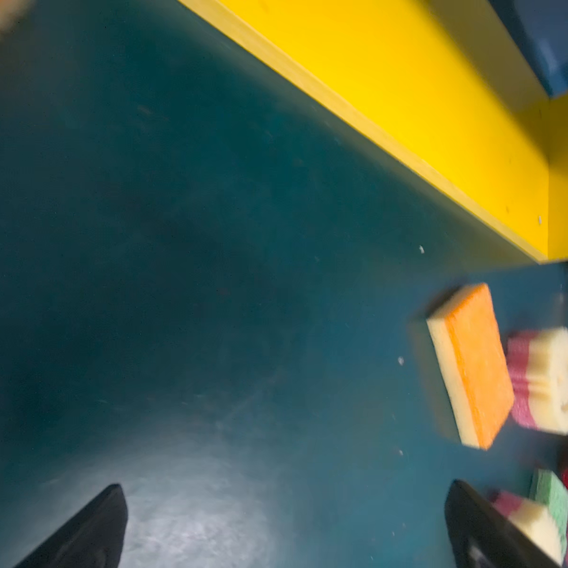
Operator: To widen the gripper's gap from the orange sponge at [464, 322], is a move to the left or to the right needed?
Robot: left
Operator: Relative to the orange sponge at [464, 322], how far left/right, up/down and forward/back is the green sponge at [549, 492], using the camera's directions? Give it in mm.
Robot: 152 millimetres to the right, 176 millimetres down and 99 millimetres forward
